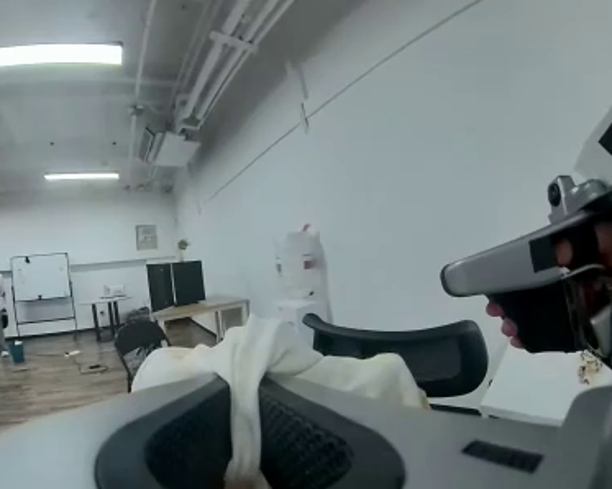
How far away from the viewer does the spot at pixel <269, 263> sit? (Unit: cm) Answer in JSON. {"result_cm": 226.2}
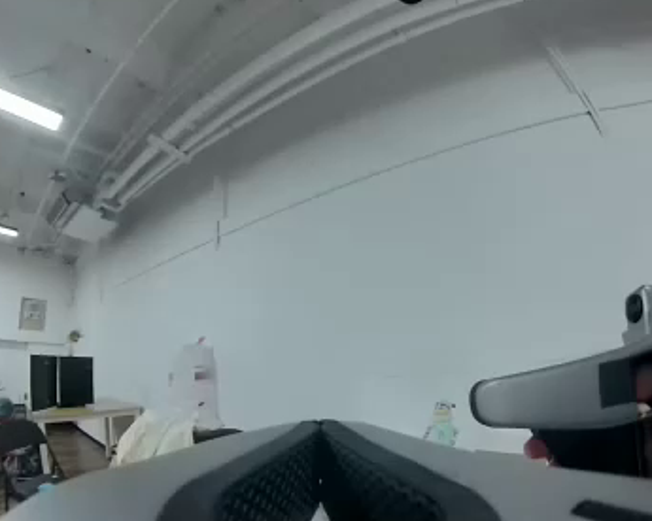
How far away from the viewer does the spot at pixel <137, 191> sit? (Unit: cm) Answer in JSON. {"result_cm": 237.7}
